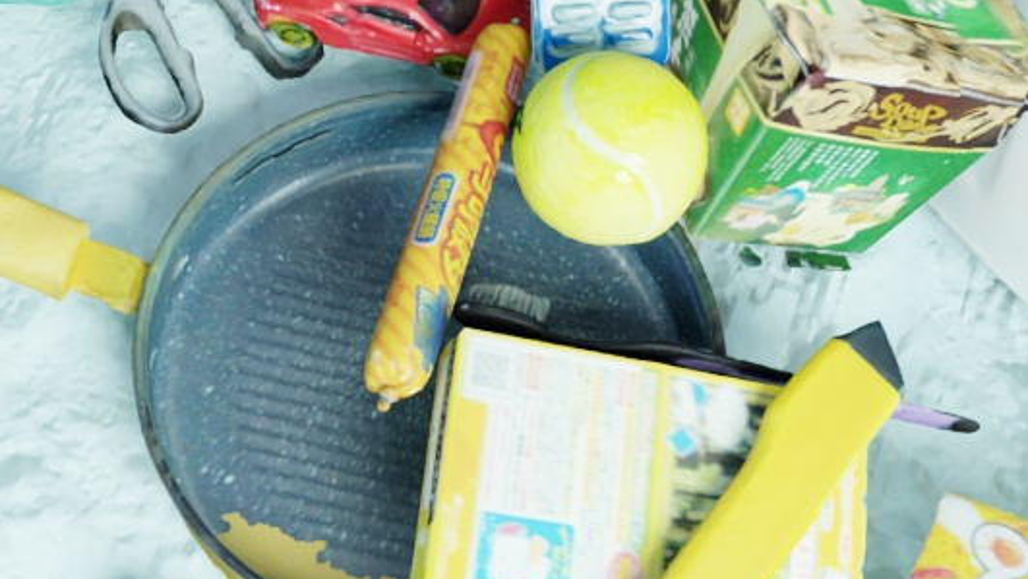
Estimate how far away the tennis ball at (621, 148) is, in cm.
59.3
